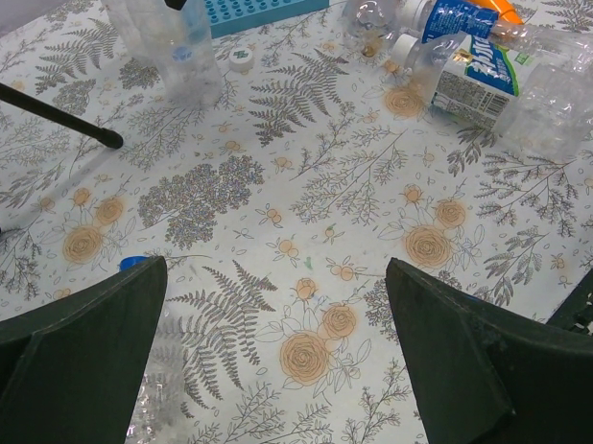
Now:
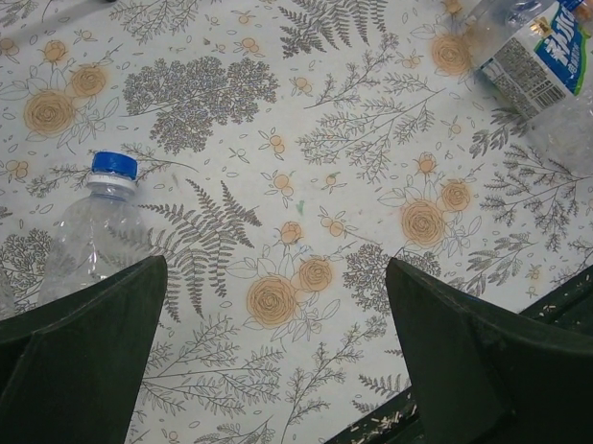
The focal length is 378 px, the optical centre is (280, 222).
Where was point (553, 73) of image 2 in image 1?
[489, 85]
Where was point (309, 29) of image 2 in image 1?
[277, 119]
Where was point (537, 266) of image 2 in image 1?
[559, 254]
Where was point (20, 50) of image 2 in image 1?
[56, 203]
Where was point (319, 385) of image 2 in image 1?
[374, 433]
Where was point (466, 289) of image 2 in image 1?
[493, 295]
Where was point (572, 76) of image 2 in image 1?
[506, 82]
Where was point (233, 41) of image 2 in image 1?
[218, 147]
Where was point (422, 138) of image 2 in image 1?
[401, 174]
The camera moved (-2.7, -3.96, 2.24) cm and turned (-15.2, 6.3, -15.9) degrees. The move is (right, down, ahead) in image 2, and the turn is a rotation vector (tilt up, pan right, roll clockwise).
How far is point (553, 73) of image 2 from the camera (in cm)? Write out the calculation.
Same point in image 1: (489, 85)
Lens distortion: small
Corrected for the turn = (489, 85) rotated by (15.2, -6.3, 15.9) degrees = (503, 36)
Shift in x = 503 − 553 = -50 px
Pixels from centre = 503 − 280 = 223 px
Depth = (focal length × move right − pixels from centre × move ahead) ÷ shift = (378 × (-2.7) − 223 × 2.24) ÷ (-50) = (-1020.6 − 499.52) ÷ (-50) = -1520.12 ÷ (-50) = 30.4 cm
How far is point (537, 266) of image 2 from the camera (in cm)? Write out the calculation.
Same point in image 1: (559, 254)
Lens distortion: small
Corrected for the turn = (559, 254) rotated by (15.2, -6.3, 15.9) degrees = (493, 220)
Shift in y = 220 − 266 = -46 px
Pixels from centre = 220 − 222 = -2 px
Depth = (focal length × move down − pixels from centre × move ahead) ÷ shift = (378 × (-3.96) − (-2) × 2.24) ÷ (-46) = (-1496.88 − (-4.48)) ÷ (-46) = -1492.4 ÷ (-46) = 32.4 cm
